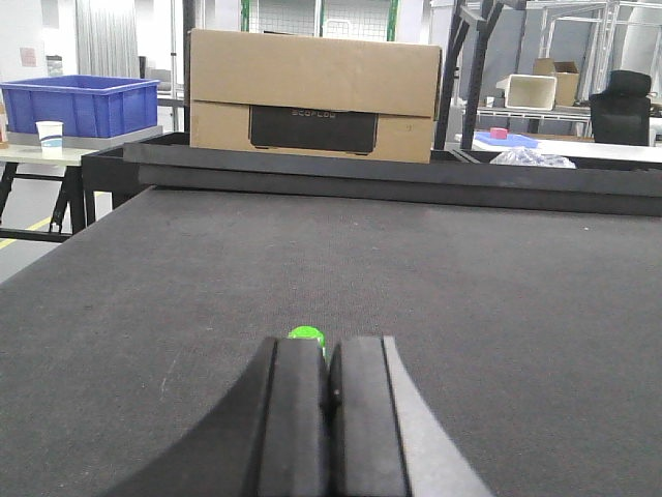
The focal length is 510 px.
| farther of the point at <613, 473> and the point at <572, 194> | The point at <572, 194>. |
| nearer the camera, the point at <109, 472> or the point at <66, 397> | The point at <109, 472>. |
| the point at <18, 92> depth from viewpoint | 146.4cm. |
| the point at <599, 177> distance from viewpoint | 96.2cm. |
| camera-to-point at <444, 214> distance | 91.0cm. |
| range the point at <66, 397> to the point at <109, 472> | 8.9cm. |
